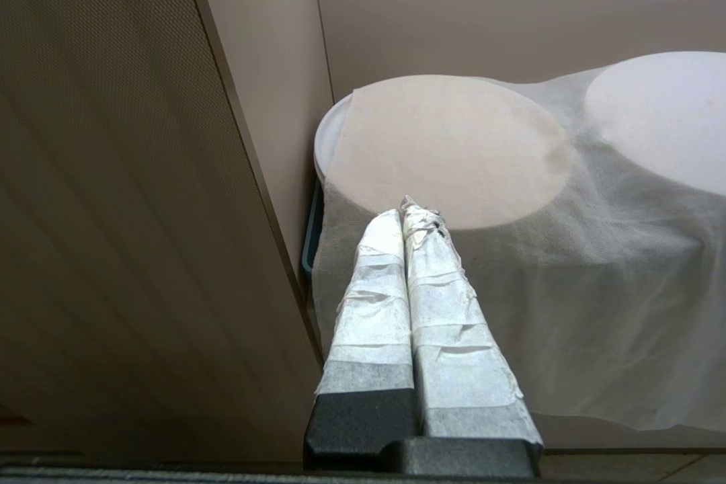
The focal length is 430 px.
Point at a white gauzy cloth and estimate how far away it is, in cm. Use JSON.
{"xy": [632, 283], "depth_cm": 35.5}
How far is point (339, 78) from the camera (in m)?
0.635
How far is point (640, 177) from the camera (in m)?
0.369
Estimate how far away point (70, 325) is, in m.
0.397
